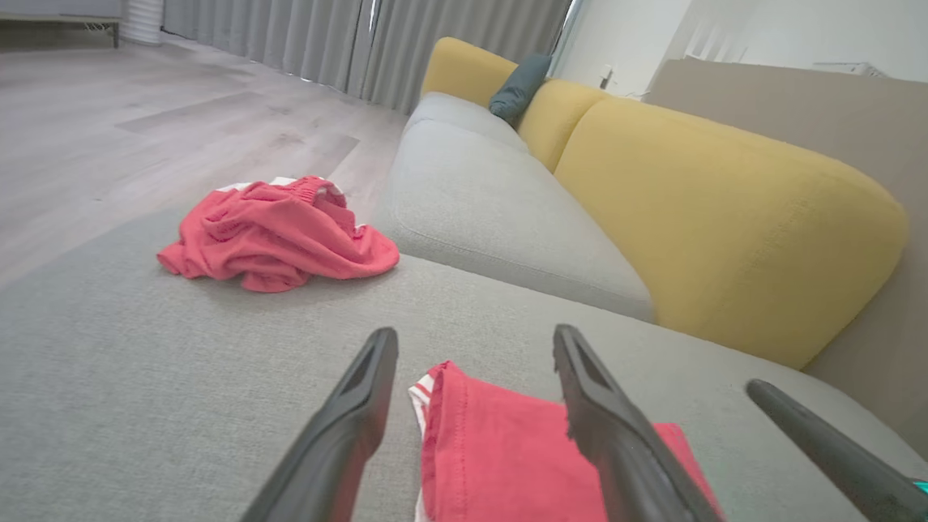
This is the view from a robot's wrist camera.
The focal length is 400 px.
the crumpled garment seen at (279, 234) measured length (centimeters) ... 18
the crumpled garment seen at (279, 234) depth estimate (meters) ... 0.31
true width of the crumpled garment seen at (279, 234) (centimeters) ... 9
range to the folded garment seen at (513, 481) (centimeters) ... 22
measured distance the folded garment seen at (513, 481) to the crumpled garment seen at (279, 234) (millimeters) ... 251
